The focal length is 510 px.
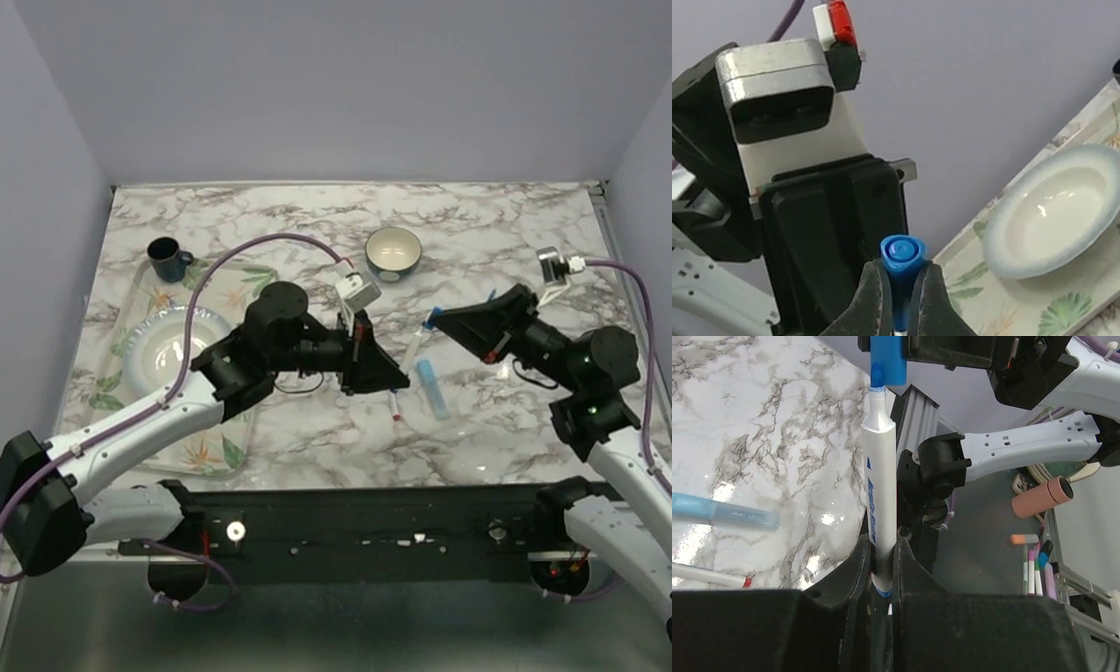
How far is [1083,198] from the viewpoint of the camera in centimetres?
62.4

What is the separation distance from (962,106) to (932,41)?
4.43 inches

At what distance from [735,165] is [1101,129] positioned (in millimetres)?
595

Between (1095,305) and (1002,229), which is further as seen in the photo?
(1002,229)

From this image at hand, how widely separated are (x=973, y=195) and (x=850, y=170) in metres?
0.660

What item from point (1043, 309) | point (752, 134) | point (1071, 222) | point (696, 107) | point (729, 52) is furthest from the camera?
point (1071, 222)

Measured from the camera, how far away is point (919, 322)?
9.5 centimetres

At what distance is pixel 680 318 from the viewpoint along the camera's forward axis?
0.822m

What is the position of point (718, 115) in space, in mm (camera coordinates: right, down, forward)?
(-93, -27, 279)

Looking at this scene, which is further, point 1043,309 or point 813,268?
point 1043,309

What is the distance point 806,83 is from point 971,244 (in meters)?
0.611

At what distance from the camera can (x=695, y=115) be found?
27.7cm

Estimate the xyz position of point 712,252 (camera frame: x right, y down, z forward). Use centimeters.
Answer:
(-13.0, 6.1, 36.8)

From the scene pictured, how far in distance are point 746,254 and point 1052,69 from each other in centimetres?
65.1

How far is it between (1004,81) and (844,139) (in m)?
0.634

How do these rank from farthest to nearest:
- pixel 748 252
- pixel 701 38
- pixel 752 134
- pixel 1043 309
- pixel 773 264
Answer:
pixel 701 38
pixel 1043 309
pixel 748 252
pixel 773 264
pixel 752 134

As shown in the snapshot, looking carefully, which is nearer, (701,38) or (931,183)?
(701,38)

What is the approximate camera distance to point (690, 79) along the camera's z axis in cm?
28.5

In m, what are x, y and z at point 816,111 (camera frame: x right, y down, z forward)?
(-0.033, -0.023, 0.220)

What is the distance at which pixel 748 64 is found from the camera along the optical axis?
7.83 inches

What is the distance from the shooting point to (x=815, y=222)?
21.9 centimetres

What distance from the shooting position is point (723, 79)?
0.658ft

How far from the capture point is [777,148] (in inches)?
9.18
